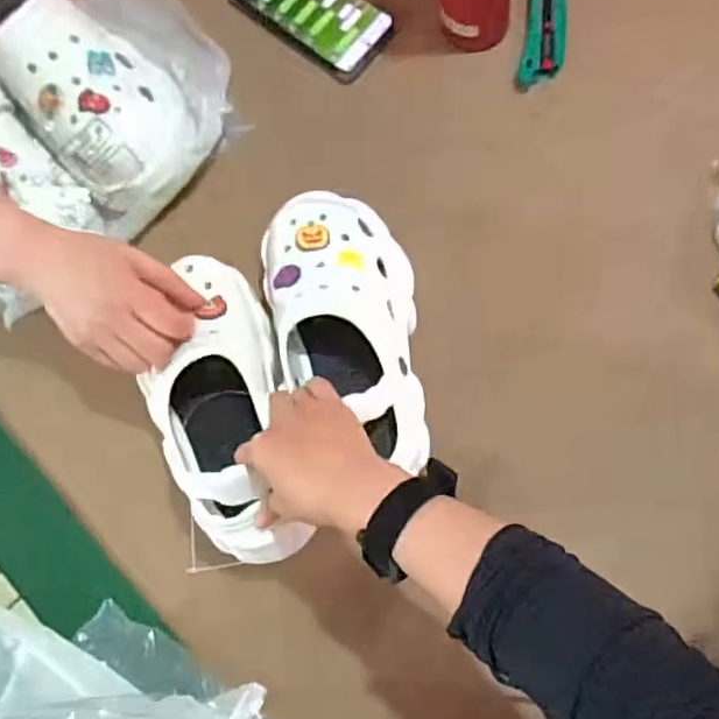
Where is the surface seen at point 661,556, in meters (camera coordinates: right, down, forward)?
(0.258, 0.169, 0.566)

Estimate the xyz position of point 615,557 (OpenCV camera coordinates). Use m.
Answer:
(0.223, 0.174, 0.579)

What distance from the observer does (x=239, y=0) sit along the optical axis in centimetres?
78.4

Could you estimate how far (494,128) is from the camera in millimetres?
718

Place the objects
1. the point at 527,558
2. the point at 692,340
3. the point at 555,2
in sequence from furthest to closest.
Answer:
the point at 555,2 → the point at 692,340 → the point at 527,558

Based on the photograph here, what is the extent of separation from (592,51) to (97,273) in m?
0.49

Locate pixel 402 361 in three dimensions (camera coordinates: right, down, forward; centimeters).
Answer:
(3.6, 0.9, 57.0)

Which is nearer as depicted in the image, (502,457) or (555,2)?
(502,457)

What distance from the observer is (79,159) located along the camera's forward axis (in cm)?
69.6

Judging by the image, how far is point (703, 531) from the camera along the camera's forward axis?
56.0cm

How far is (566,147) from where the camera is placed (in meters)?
0.69

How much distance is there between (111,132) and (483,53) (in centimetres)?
33.9

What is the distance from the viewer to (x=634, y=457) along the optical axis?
1.965 feet

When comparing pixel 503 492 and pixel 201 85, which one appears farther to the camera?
pixel 201 85

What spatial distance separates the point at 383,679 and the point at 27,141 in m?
0.55

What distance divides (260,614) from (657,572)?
344 millimetres

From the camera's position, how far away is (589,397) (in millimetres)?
628

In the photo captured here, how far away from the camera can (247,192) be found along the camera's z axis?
765 mm

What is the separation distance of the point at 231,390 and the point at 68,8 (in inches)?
14.74

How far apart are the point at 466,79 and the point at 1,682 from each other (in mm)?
678

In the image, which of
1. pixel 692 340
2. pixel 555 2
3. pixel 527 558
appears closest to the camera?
pixel 527 558

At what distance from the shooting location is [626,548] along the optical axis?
579 mm
